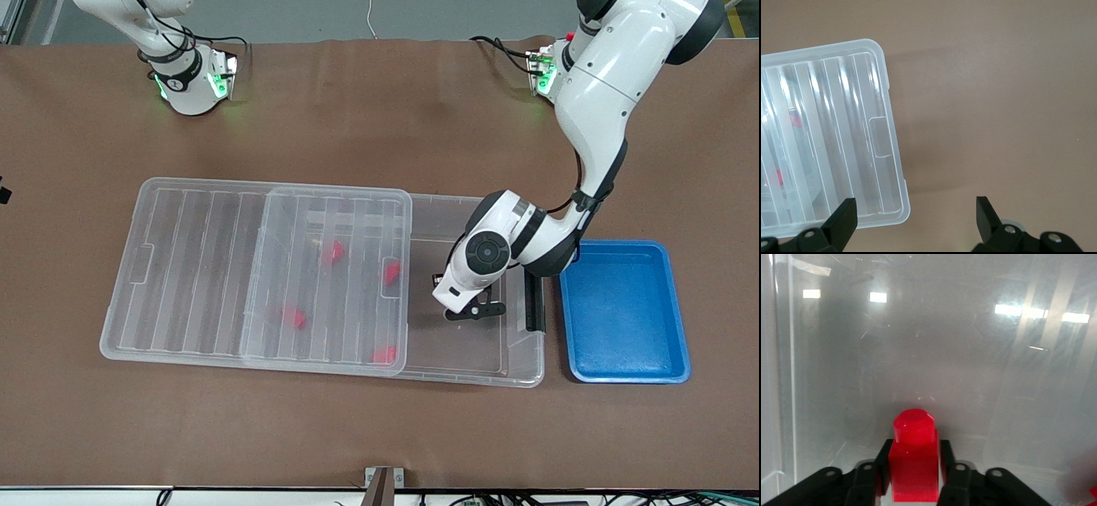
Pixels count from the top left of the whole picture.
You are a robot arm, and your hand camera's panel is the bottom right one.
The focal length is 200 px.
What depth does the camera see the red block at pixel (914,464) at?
0.125 metres
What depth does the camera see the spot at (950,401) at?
0.145 metres
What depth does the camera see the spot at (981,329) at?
0.129 metres
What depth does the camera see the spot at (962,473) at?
0.111 metres
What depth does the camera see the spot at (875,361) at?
0.140 metres
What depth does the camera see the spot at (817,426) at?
0.158 metres
